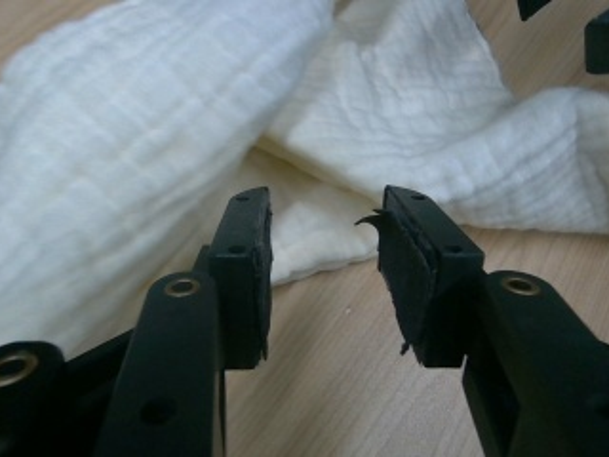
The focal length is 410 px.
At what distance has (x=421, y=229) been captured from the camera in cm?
8.3

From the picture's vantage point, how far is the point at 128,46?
0.117 meters

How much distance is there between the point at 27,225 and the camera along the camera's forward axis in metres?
0.100

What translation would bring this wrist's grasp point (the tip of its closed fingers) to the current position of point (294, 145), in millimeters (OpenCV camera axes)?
(-11, -28, 19)

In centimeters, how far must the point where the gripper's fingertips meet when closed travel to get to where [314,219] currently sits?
3.9

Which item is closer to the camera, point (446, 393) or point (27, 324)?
point (27, 324)

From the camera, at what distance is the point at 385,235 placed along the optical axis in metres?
0.101

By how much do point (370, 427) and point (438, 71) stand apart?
0.498 ft

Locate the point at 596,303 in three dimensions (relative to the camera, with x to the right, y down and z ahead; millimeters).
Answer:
(104, 27, 148)

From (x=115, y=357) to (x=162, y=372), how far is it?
1.5cm

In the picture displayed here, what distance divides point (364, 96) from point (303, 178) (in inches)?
1.53

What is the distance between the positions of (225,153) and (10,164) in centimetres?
5.6

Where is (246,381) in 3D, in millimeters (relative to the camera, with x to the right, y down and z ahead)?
(-18, 47, 125)

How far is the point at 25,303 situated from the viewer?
0.093 meters

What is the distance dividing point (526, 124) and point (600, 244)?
5.7 cm

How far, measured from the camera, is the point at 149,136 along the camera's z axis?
107mm

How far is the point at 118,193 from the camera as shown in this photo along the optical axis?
10.3 cm

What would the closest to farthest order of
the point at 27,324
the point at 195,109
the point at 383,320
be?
1. the point at 27,324
2. the point at 195,109
3. the point at 383,320

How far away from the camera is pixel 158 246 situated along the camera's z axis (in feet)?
0.367

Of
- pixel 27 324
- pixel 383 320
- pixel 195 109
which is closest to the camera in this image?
pixel 27 324

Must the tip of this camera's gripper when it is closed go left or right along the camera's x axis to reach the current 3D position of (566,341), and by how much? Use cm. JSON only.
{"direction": "right", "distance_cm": 3.0}

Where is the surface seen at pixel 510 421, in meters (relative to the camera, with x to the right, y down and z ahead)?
(0.032, 0.030, 0.064)

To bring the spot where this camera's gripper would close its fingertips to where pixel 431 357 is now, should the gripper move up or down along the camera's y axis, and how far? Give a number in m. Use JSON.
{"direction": "down", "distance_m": 0.023}

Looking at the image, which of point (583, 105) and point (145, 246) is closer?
point (145, 246)

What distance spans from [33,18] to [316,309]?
0.176 m

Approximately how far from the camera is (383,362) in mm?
132
